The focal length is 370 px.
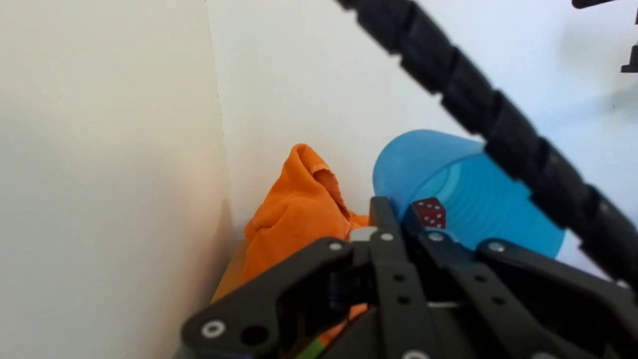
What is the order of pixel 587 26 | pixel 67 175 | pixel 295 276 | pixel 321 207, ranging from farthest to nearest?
pixel 587 26 → pixel 321 207 → pixel 67 175 → pixel 295 276

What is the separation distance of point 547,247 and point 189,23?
1.942 ft

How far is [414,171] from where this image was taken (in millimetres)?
153

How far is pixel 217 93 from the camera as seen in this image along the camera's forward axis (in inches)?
27.39

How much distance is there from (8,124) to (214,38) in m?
0.460

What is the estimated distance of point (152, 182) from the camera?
1.520ft

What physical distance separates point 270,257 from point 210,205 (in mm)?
216

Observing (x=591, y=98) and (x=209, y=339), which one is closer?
(x=209, y=339)

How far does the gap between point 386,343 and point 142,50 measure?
0.479 metres

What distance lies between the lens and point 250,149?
73.9 cm

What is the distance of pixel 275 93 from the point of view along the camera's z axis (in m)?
0.704

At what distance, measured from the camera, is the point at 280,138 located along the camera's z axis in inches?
28.79

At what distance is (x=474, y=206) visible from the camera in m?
0.200

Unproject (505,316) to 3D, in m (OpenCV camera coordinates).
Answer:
(0.041, 0.030, 0.082)

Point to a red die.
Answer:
(430, 213)

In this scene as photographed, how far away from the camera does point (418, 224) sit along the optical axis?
139 millimetres

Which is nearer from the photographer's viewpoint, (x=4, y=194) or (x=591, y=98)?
(x=4, y=194)

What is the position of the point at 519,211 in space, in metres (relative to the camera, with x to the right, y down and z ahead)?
(0.097, 0.015, 0.180)
